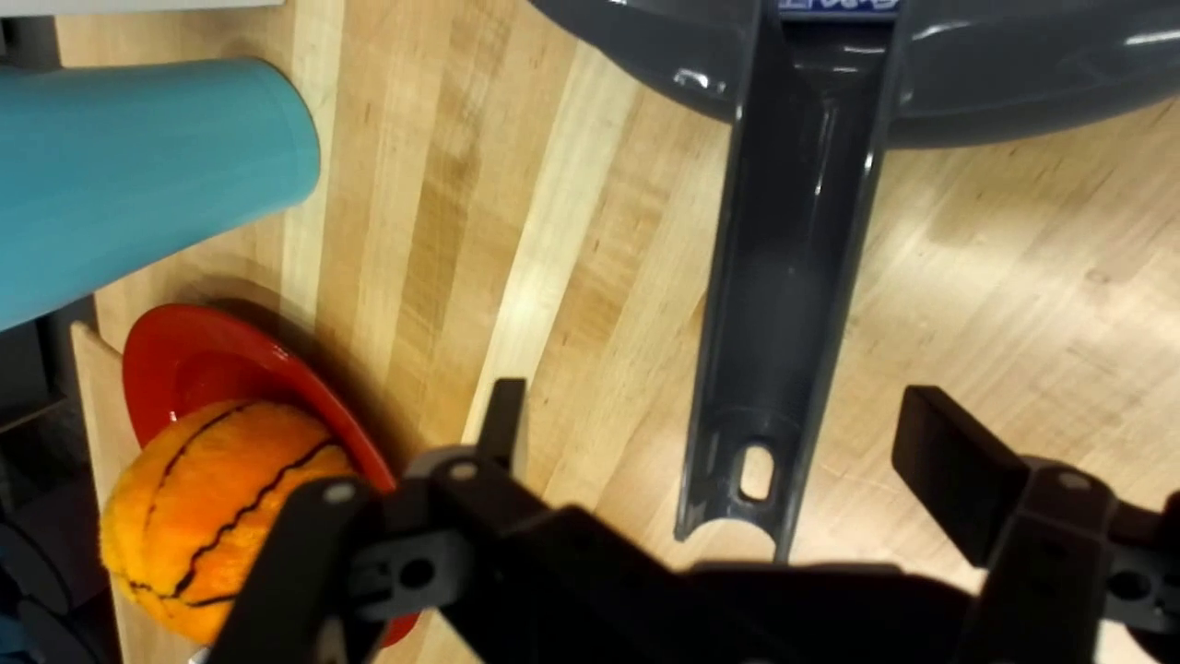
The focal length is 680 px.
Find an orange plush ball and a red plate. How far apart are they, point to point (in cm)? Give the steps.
Orange plush ball: at (206, 485), depth ≈ 33.5 cm
Red plate: at (203, 361), depth ≈ 41.9 cm
Offset across the image ≈ 7.7 cm
Depth offset = 41.9 − 33.5 = 8.4 cm
Straight-line distance = √(offset across the image² + depth offset²) = √(7.7² + 8.4²) = 11.4 cm
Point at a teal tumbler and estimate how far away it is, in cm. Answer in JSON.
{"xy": [158, 153], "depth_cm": 25.6}
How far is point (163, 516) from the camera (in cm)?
33.2
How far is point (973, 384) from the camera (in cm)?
22.0
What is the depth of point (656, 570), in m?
0.085
